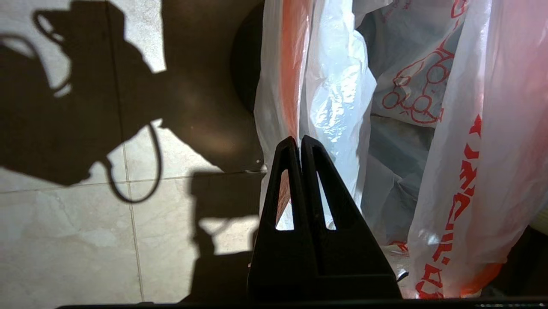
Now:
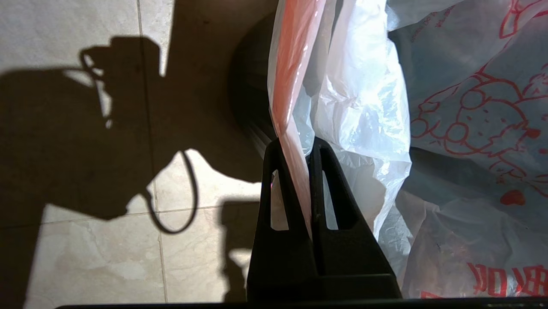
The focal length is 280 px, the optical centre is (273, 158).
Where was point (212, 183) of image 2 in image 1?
[184, 154]
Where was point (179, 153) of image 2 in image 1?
[147, 124]
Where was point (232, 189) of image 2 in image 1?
[202, 160]
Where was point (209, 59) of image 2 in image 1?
[178, 29]
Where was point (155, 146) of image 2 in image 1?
[124, 116]
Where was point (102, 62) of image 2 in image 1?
[63, 27]
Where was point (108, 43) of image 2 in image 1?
[67, 7]
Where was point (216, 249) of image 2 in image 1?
[187, 217]
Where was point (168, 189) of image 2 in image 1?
[139, 159]
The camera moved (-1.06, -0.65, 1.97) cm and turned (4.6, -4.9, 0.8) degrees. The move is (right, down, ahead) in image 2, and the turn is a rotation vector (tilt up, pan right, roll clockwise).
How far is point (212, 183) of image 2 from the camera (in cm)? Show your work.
Match in image 1: (184, 154)
Lens distortion: small
With the camera's turn undone = (184, 154) rotated by (-4.6, 4.9, -0.8) degrees = (210, 177)
Disparity in y = 177 - 183 = -6 px, too small to triangulate
Depth ≈ 40.8 cm
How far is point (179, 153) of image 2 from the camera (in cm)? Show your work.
Match in image 1: (147, 124)
Lens distortion: small
With the camera's turn undone = (147, 124) rotated by (-4.6, 4.9, -0.8) degrees = (175, 149)
Disparity in x = 175 - 179 = -4 px, too small to triangulate
Depth ≈ 38.2 cm
